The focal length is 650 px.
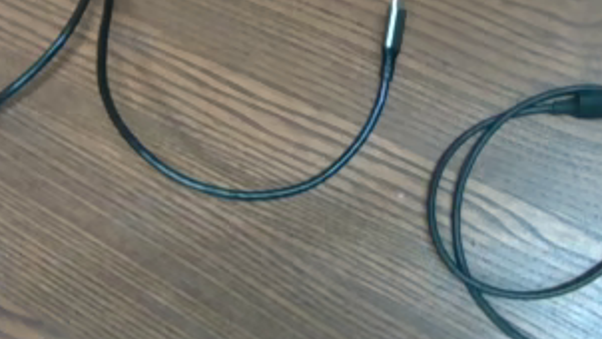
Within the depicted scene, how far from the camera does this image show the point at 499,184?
314mm

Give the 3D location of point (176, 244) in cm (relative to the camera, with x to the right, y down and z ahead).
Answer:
(-6.3, 3.8, 34.1)

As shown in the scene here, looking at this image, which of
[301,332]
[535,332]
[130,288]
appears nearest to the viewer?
[535,332]

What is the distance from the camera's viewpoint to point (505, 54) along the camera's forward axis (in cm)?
32.7

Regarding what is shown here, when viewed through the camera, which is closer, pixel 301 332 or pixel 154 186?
pixel 301 332

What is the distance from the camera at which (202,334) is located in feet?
1.080

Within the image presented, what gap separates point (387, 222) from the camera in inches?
12.66

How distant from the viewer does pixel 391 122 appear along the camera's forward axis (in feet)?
1.088

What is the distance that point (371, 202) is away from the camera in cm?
32.5

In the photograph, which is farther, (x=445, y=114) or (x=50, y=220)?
(x=50, y=220)

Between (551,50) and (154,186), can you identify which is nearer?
(551,50)

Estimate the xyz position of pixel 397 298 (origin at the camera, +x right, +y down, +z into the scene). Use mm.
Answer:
(47, 62, 313)

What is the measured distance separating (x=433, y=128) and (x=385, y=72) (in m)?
0.038

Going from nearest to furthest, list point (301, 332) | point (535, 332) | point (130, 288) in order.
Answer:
1. point (535, 332)
2. point (301, 332)
3. point (130, 288)

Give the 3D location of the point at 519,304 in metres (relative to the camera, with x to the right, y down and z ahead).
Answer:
(0.104, 0.064, 0.301)

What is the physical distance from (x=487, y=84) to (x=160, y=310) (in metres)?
0.202

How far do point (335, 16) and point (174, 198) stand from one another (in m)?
0.129

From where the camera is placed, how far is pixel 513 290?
0.303 meters

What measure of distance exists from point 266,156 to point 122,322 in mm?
111

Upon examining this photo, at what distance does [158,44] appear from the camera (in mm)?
368

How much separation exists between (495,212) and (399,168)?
0.171 ft

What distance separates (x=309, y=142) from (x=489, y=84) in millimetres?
97

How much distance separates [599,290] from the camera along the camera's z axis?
295 millimetres
